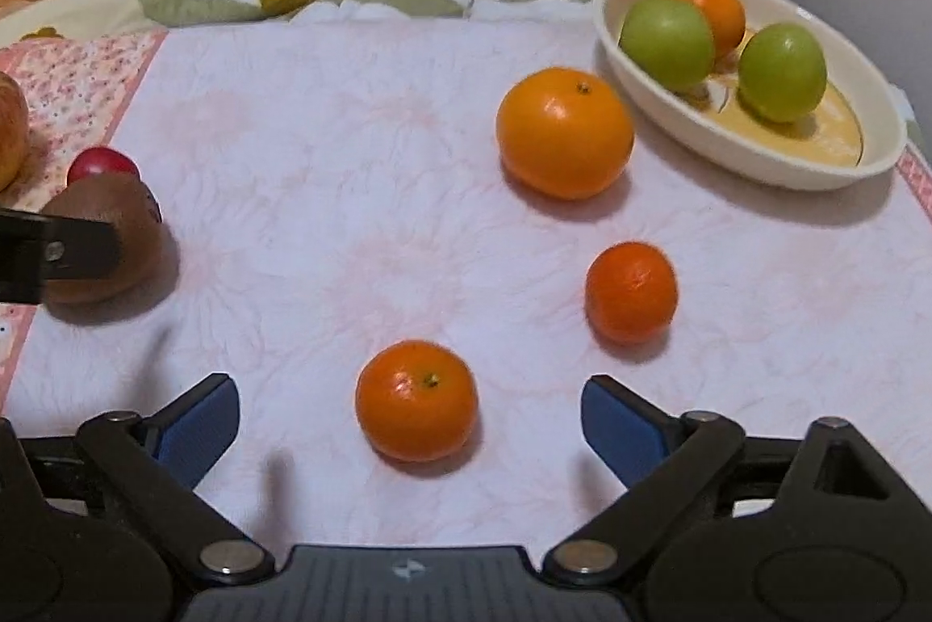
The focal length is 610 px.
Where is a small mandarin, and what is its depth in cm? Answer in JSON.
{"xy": [416, 401], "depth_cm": 16.8}
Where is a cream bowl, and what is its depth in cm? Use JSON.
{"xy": [754, 147], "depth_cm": 22.9}
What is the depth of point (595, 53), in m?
0.332
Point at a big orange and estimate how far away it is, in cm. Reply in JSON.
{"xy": [566, 132], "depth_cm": 22.8}
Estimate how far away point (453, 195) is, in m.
0.257
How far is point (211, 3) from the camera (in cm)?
71.0
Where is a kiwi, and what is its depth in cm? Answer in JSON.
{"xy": [137, 230], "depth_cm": 20.5}
